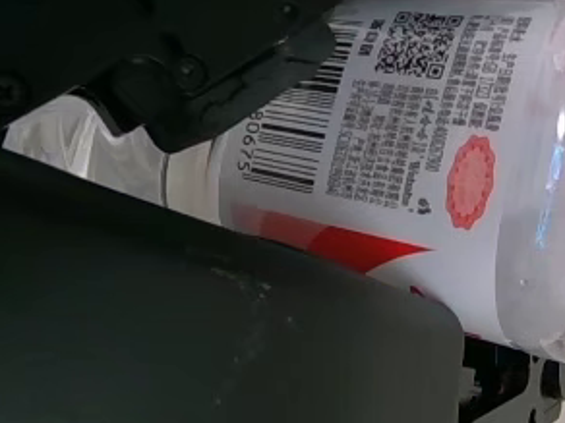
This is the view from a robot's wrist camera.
<question>Please give distance of the spot at (x=331, y=410) from the spot at (x=12, y=335). (Unit: inches) Number only.</question>
<answer>1.3</answer>
<question>What's the distance from my viewpoint to the spot at (x=327, y=358)? (Unit: inches) Number only.</question>
<answer>3.0</answer>
<question>distance camera the spot at (x=159, y=255)
(Unit: inches) Number only.</question>
<answer>2.6</answer>
<question>how far away is the spot at (x=331, y=410) from the camera in this shot
(Unit: inches) Number only.</question>
<answer>3.1</answer>
